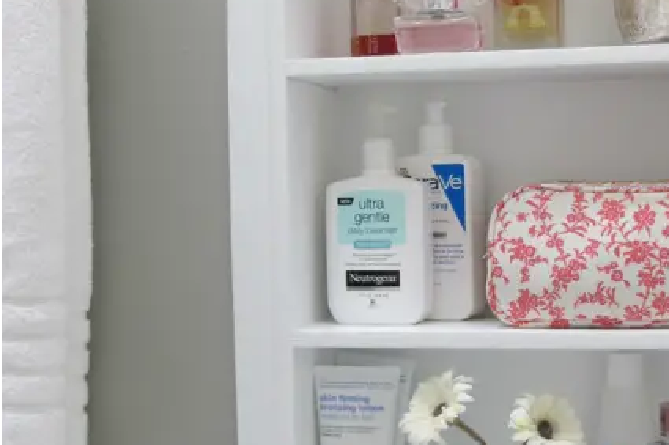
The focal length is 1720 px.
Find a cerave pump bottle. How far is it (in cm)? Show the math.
Location: (450, 217)
Edges: (435, 101), (465, 319)
Size in pixels = sqrt((465 - 435)^2 + (319 - 101)^2) = 220 px
True size: about 18.9 cm
Distance = focal length * true size / size in pixels = 1720 * 18.9 / 220 = 147.8 cm
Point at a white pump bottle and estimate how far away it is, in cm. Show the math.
Location: (378, 239)
Edges: (375, 106), (380, 323)
Size in pixels = sqrt((380 - 375)^2 + (323 - 106)^2) = 217 px
True size: about 18.2 cm
Distance = focal length * true size / size in pixels = 1720 * 18.2 / 217 = 144.3 cm
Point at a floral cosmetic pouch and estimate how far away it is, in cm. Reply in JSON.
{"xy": [630, 255], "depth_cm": 138.3}
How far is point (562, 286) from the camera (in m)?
1.392
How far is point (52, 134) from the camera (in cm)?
138.5
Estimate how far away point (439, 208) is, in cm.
146.7
